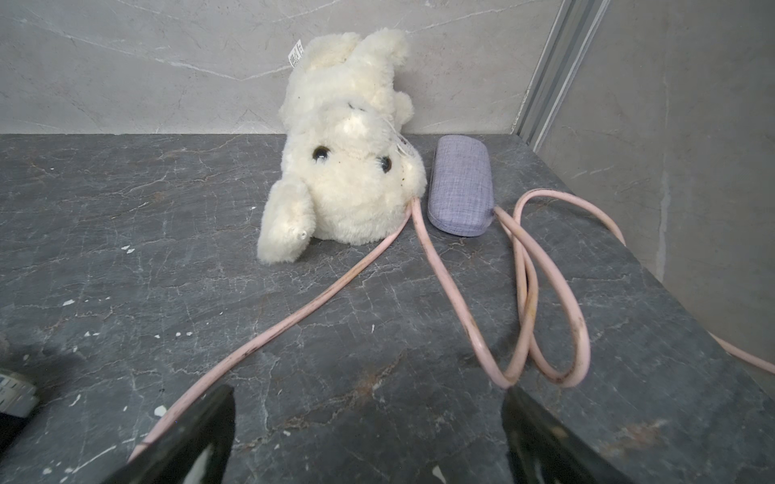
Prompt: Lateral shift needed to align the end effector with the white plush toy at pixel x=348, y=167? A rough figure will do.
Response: 2 centimetres to the left

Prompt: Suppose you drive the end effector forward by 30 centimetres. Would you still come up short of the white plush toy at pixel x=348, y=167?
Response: no

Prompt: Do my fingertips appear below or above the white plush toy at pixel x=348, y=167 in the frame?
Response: below

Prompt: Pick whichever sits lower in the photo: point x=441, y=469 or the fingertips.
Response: point x=441, y=469

